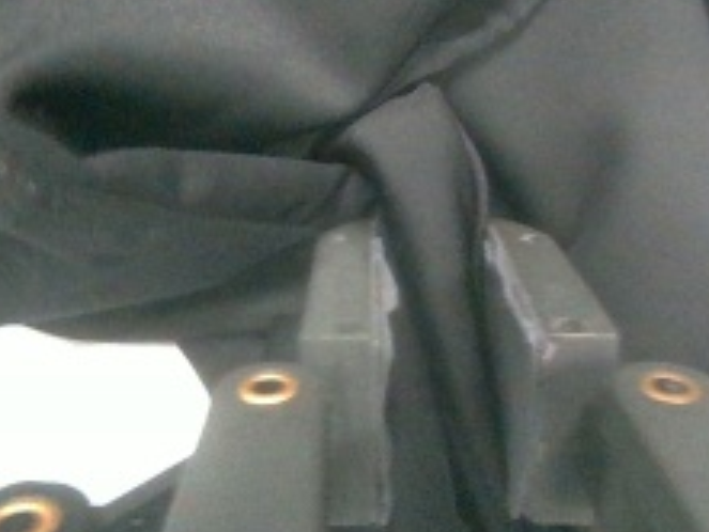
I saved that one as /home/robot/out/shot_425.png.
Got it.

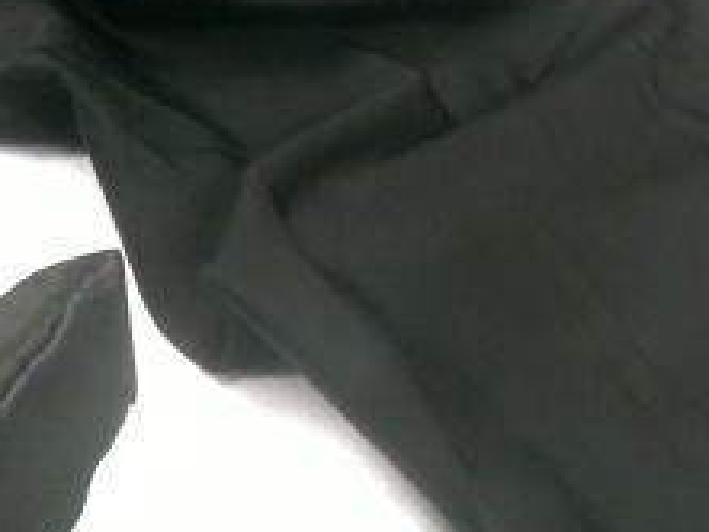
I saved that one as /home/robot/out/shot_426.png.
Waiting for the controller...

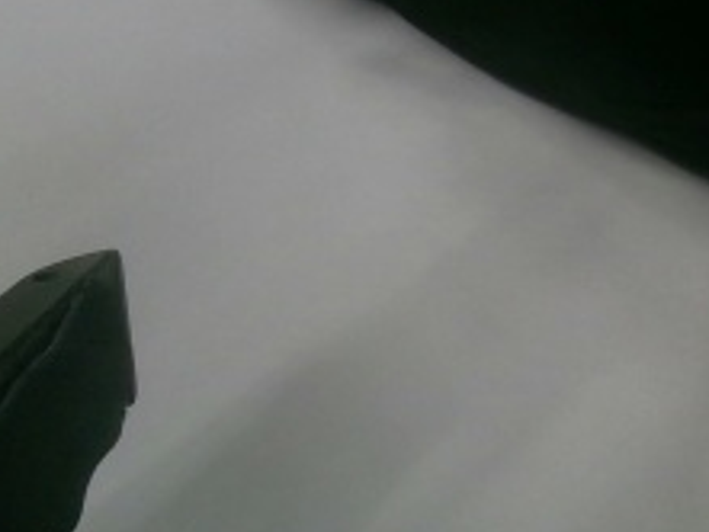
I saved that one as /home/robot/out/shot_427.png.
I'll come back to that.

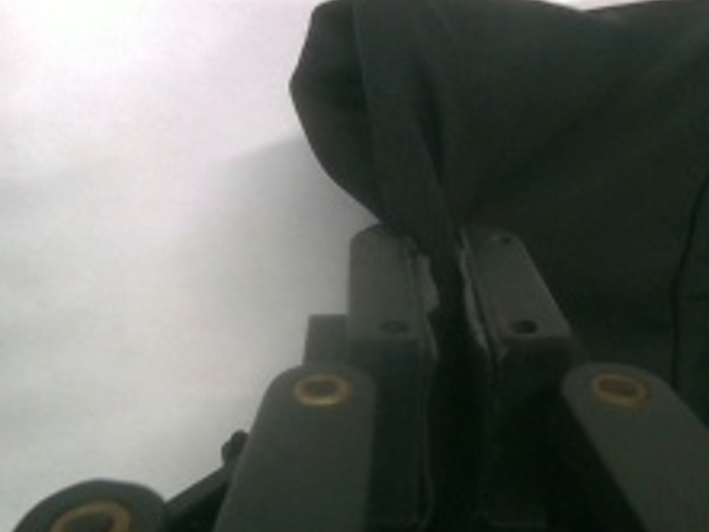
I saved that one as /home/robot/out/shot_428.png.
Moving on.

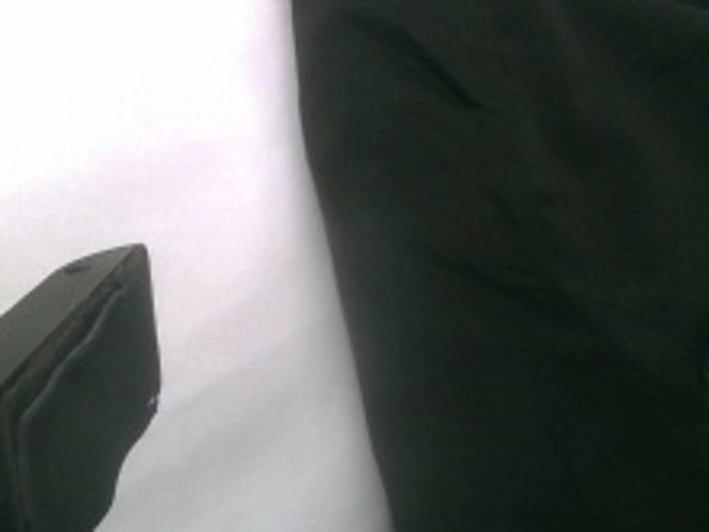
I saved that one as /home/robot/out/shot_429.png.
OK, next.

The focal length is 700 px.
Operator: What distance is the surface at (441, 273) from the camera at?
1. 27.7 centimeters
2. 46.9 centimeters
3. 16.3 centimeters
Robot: 3
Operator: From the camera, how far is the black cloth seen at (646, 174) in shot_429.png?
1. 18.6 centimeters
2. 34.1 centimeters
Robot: 1
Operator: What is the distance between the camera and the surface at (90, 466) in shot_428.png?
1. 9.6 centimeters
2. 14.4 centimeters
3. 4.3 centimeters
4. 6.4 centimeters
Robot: 2
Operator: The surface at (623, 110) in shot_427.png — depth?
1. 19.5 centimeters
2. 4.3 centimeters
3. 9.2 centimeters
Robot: 1
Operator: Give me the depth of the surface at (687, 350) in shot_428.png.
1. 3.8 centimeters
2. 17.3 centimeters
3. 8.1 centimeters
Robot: 2
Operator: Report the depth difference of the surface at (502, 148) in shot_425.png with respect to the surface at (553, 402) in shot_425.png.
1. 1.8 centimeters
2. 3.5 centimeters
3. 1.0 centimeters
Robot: 2
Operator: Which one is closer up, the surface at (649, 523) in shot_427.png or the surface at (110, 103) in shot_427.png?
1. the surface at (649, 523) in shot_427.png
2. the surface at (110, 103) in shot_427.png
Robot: 1
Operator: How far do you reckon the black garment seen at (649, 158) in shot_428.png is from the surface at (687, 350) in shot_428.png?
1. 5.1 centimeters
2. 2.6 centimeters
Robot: 1
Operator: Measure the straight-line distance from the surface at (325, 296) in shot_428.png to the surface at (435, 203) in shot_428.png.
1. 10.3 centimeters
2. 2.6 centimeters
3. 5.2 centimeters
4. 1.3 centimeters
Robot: 3
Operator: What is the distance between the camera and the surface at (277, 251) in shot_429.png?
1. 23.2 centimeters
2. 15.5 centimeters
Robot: 2
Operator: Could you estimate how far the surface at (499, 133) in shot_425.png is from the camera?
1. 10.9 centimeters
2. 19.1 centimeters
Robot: 1
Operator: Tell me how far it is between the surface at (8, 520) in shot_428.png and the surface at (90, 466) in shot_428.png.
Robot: 1.8 centimeters.
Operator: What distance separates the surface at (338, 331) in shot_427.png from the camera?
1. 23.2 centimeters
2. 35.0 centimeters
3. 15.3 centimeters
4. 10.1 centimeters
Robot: 3
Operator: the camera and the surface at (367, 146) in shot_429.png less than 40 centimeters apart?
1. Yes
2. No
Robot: 1
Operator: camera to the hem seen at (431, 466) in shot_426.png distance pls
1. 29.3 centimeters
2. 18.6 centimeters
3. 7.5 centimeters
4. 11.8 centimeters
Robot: 4
